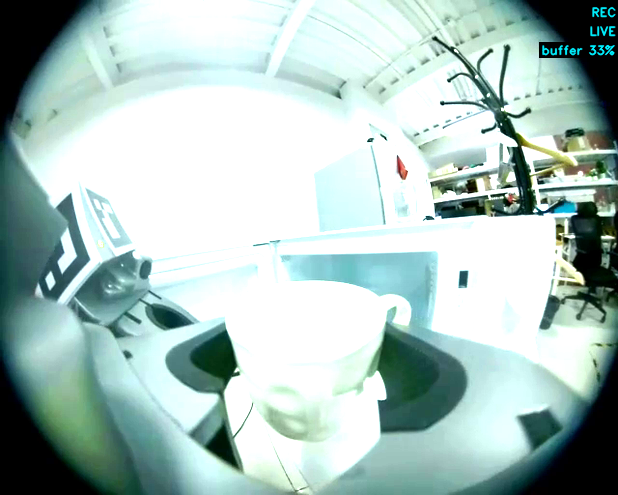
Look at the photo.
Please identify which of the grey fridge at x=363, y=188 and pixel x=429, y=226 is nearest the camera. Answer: pixel x=429, y=226
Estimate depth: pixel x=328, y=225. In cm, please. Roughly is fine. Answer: 101cm
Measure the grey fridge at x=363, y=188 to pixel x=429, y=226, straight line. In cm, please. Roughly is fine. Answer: 70cm
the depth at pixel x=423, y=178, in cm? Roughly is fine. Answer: 232cm
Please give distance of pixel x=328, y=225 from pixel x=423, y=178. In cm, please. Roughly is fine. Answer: 281cm
